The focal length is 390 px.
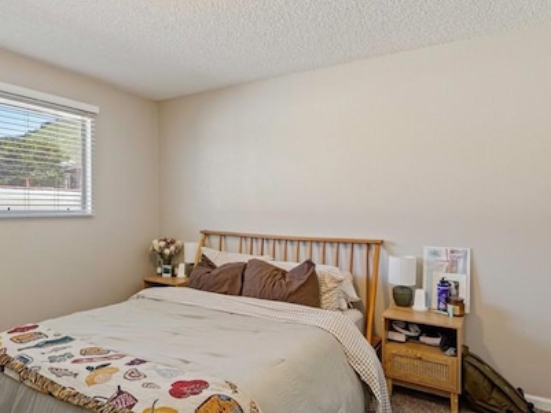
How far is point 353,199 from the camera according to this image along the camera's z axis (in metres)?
3.24

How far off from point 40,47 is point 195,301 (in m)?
2.19

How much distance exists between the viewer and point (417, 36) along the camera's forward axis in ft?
9.23

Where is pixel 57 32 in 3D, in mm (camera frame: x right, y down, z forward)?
(-1467, -1170, 2419)

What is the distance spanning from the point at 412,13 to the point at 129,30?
5.80 ft

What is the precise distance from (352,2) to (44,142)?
2.55m

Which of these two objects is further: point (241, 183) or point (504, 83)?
point (241, 183)

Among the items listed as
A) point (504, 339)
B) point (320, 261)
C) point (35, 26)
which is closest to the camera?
point (35, 26)

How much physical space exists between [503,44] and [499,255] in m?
1.39

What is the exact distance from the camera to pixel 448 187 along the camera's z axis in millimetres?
2956

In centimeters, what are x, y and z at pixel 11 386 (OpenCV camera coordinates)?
(-118, 81, 157)

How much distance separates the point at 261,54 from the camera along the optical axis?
2.99m

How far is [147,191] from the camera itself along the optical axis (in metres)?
4.04

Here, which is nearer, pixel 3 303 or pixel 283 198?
pixel 3 303

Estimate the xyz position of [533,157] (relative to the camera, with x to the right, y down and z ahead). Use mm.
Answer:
(1607, -312, 2752)

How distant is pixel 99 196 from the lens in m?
3.47

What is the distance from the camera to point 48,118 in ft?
10.0

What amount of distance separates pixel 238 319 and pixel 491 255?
5.73ft

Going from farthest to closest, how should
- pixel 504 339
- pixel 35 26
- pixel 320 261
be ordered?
pixel 320 261 > pixel 504 339 > pixel 35 26

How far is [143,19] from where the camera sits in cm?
234

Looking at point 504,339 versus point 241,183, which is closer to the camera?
point 504,339

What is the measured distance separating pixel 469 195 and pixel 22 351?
9.47 ft

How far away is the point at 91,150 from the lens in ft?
11.1
